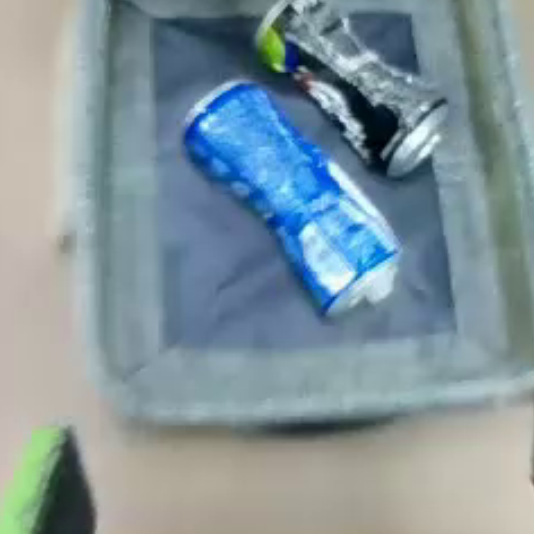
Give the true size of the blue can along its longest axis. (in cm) 14.0 centimeters
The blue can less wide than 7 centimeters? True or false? true
